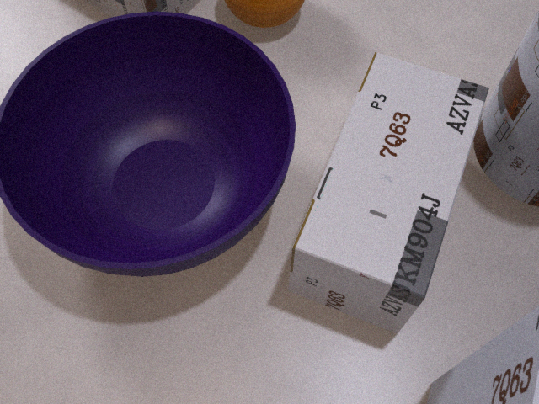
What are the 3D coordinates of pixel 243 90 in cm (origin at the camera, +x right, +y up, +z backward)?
(-1.6, 6.9, -37.3)

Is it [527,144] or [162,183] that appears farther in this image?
[162,183]

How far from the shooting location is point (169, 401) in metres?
0.327

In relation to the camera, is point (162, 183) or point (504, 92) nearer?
point (504, 92)

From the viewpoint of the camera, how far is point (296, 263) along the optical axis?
12.19 inches

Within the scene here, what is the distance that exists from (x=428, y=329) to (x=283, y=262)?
92 millimetres

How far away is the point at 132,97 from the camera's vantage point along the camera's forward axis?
15.42 inches

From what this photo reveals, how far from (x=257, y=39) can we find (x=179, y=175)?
4.92 inches

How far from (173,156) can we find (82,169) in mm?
57

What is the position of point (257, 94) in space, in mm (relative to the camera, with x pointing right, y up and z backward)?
(-7, 65, -366)

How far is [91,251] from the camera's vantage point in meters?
0.337

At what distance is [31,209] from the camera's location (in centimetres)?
32.8

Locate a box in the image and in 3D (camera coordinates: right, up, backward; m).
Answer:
(387, 194), at (0.060, 0.004, -0.305)

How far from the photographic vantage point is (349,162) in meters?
0.313

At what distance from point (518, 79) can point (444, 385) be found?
0.540 ft

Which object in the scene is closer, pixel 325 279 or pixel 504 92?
pixel 325 279

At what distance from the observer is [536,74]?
0.303 m

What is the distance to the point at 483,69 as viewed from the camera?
42.7 cm
